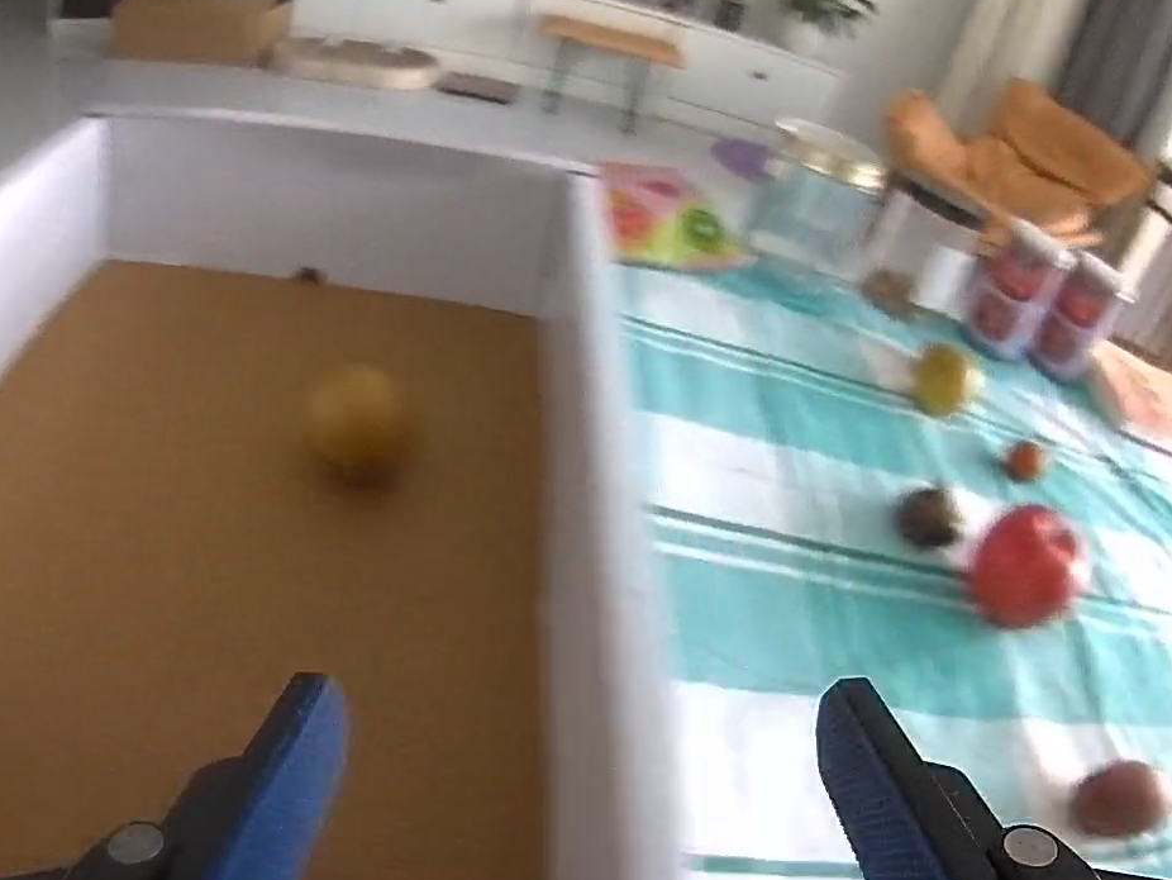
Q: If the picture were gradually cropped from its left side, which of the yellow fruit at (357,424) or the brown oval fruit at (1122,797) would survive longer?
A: The brown oval fruit.
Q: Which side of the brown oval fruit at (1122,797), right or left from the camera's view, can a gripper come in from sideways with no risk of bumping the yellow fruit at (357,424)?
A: Right.
